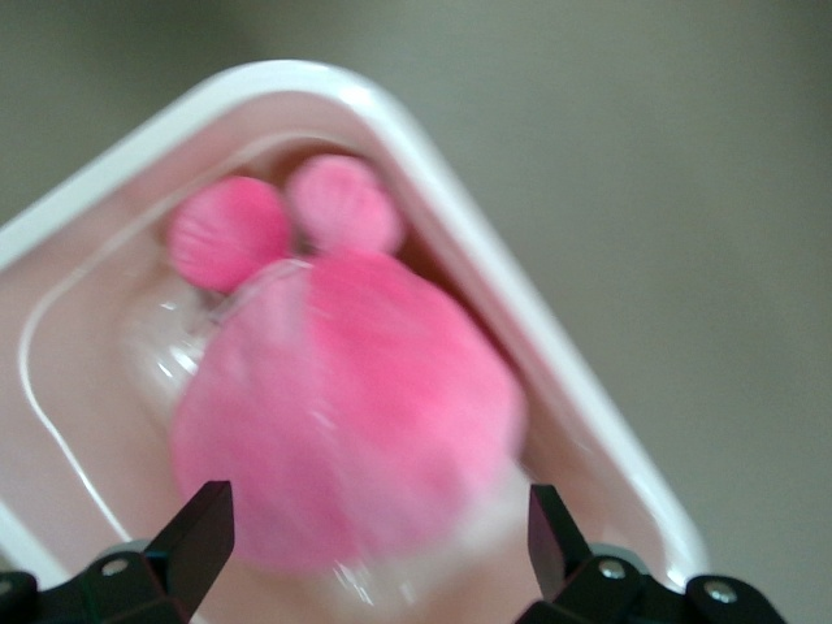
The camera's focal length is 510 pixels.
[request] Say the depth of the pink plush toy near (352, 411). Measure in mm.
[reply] Approx. 193 millimeters.
